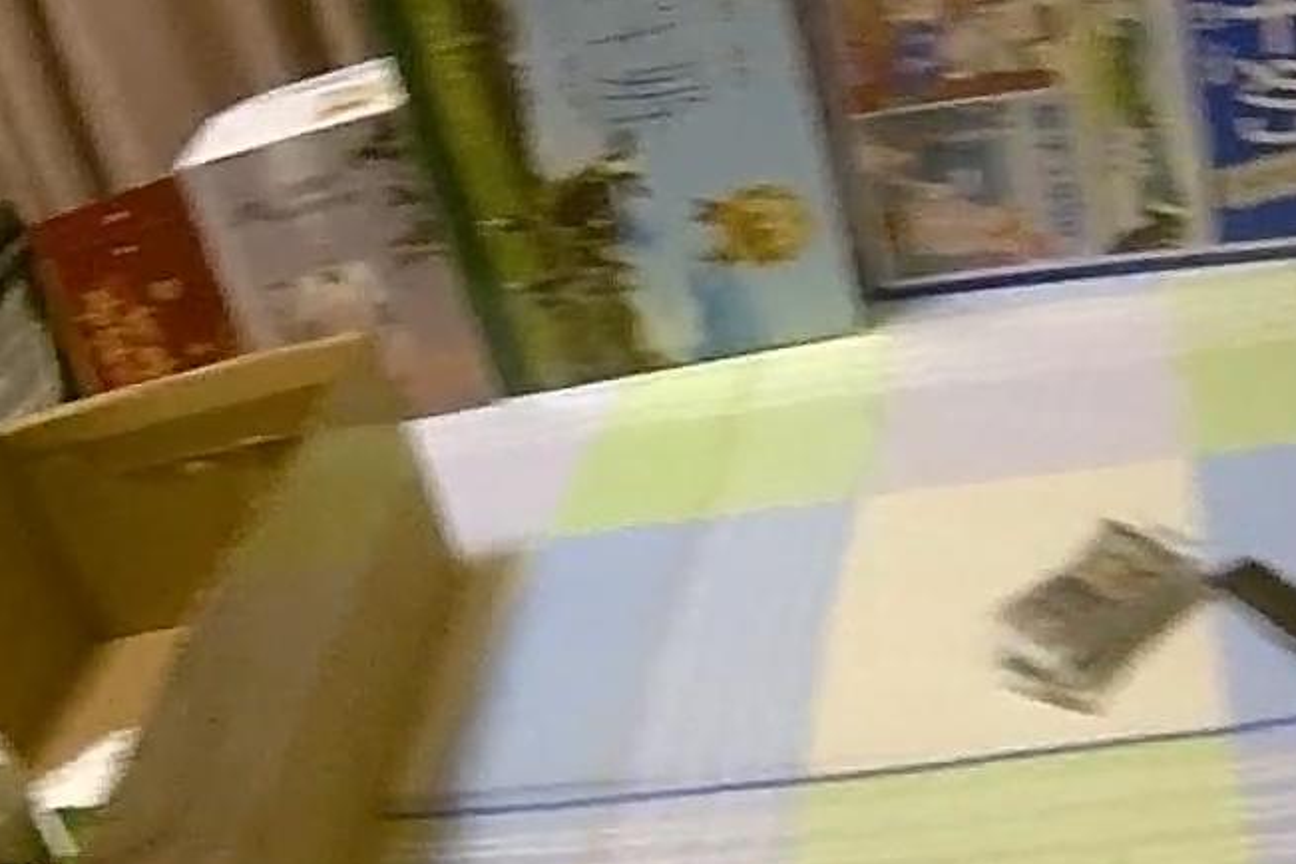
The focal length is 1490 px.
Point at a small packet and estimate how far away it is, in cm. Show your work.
Pixel: (1072, 636)
Opposite edges: (1019, 690), (1162, 538)
Apparent size = sqrt((1162 - 1019)^2 + (690 - 538)^2) = 209 px
Physical size: about 8.0 cm
Depth = focal length * physical size / apparent size = 1490 * 8.0 / 209 = 57.0 cm
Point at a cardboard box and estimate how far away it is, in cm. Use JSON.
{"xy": [275, 582], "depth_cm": 48.9}
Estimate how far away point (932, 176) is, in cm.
76.2
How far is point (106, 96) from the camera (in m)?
1.639
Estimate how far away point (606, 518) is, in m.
0.692
